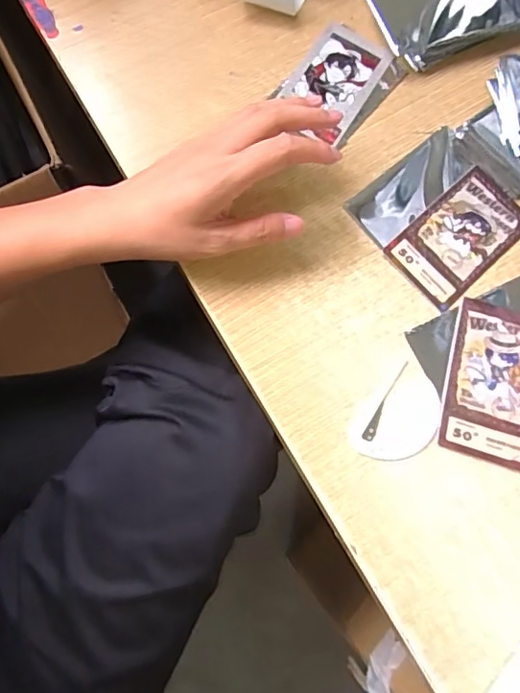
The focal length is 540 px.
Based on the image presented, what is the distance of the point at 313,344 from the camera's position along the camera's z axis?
0.416 metres

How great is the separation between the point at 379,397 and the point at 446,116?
0.816 feet

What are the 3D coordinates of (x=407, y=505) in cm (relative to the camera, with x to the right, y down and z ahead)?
(9.7, 10.2, 40.6)

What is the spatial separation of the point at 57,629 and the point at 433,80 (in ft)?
1.732

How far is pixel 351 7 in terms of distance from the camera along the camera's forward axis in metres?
0.466

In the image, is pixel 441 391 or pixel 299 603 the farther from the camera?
pixel 299 603

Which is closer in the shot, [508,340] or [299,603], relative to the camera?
[508,340]

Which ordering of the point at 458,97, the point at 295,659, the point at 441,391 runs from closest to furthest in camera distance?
the point at 441,391
the point at 458,97
the point at 295,659

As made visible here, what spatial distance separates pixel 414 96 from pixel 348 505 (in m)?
0.338

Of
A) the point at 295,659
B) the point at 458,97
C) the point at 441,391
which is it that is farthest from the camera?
the point at 295,659

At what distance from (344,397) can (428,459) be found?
2.74 inches

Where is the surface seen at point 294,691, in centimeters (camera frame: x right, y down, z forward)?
(4.8, 60.1, 110.2)

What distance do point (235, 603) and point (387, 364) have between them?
2.961 ft

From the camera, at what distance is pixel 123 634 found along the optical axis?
413 mm

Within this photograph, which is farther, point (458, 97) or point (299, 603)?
point (299, 603)

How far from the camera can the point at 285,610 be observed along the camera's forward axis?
1140 mm

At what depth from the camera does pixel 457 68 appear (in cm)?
46.8

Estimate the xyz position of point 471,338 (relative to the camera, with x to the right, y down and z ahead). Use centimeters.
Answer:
(15.4, -1.3, 42.9)

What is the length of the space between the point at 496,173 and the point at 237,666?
1042mm

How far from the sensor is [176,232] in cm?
36.0

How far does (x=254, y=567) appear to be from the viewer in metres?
1.161

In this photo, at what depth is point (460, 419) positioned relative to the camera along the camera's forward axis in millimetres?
418

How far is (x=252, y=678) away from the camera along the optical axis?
1130 mm
